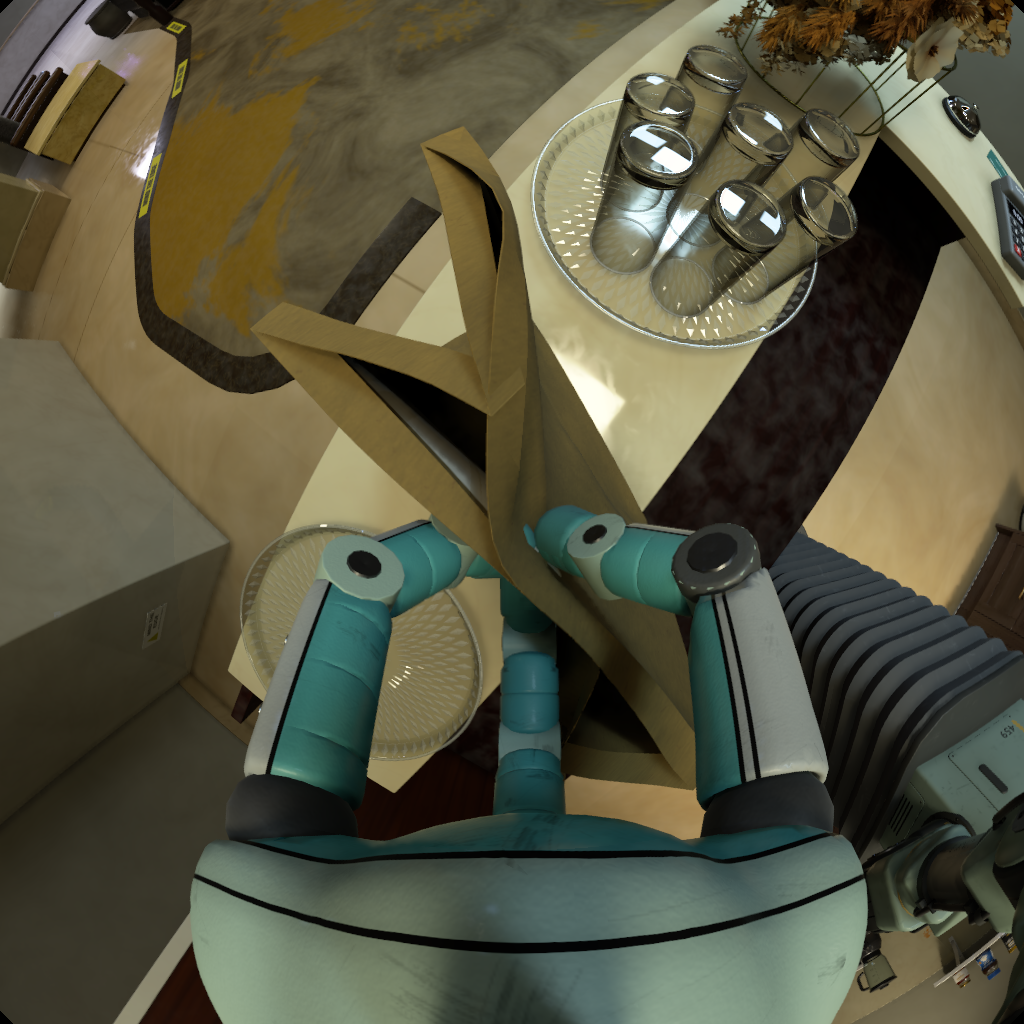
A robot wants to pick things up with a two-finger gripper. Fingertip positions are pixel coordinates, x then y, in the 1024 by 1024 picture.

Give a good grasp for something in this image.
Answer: [[704, 122], [786, 179]]

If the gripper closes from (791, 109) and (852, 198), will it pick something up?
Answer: Yes

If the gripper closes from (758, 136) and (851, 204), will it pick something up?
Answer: No

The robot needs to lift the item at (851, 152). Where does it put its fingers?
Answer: [[780, 120], [848, 184]]

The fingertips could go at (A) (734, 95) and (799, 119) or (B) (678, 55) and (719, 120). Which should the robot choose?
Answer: B

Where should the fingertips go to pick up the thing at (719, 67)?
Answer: [[666, 68], [746, 105]]

